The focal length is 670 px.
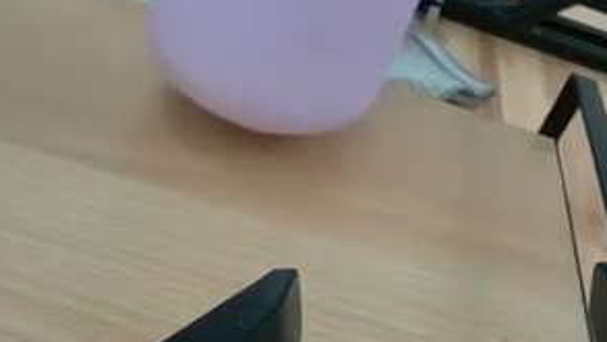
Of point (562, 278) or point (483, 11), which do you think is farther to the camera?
point (483, 11)

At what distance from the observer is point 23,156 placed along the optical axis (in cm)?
21.0

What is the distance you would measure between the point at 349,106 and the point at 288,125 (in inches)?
0.85

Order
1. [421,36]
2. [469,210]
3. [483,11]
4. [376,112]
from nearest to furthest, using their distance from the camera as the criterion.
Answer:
1. [469,210]
2. [376,112]
3. [421,36]
4. [483,11]

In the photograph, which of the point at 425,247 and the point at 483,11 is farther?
the point at 483,11

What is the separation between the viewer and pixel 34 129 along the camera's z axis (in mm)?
220

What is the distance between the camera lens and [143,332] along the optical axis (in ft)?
0.57

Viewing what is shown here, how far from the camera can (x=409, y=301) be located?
202 mm

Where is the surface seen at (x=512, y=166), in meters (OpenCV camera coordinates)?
(0.088, -0.002, 0.273)

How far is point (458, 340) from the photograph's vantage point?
7.65 inches

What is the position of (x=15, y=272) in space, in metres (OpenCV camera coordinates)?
(-0.072, 0.026, 0.179)

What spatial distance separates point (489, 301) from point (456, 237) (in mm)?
28

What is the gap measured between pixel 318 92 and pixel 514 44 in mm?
570

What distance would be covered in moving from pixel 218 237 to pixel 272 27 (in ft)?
0.21

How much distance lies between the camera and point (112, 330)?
0.566 feet

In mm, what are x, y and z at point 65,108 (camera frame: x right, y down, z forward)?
(-77, -20, 231)

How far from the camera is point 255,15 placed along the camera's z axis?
20.4 cm

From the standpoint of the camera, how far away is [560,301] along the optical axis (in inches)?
8.57

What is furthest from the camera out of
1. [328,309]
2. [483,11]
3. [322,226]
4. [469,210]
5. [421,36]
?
[483,11]

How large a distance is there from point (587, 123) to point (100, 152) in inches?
6.89

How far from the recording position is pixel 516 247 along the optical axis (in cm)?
23.3

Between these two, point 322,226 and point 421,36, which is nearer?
point 322,226

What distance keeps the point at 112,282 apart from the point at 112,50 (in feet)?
0.37
